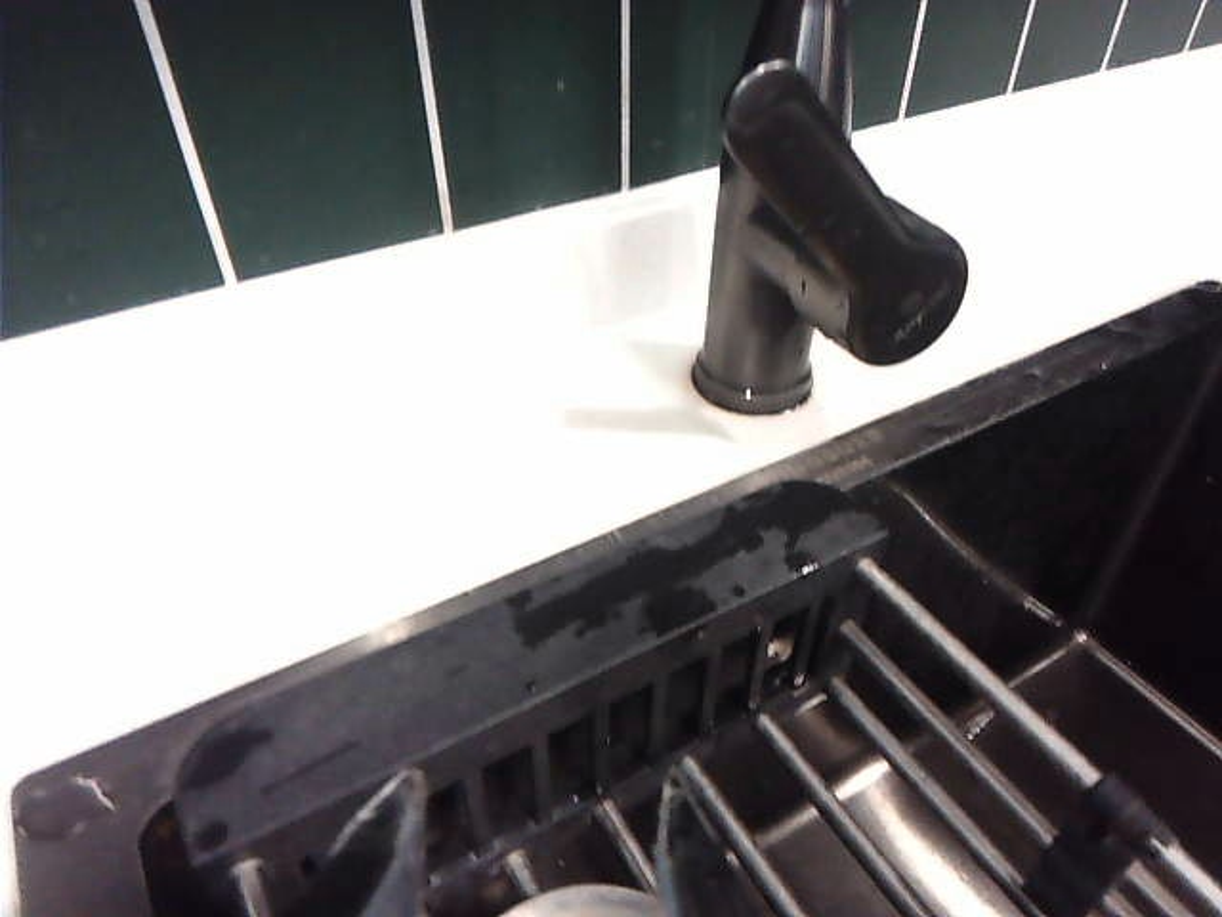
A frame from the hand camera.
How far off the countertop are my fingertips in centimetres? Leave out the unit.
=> 11.3
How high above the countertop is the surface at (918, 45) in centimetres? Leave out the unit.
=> 8.7
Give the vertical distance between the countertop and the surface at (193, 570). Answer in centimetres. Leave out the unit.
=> 0.0
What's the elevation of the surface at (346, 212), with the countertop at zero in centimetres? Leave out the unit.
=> 7.2
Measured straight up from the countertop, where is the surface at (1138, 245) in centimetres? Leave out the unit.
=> 0.0
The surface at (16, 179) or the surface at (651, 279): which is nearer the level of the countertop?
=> surface at (651, 279)
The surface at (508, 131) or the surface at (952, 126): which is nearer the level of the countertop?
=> surface at (952, 126)
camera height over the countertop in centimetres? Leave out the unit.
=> 20.5
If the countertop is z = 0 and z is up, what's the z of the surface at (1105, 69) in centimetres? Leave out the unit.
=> 5.5
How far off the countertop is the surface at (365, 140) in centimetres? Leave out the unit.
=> 9.4
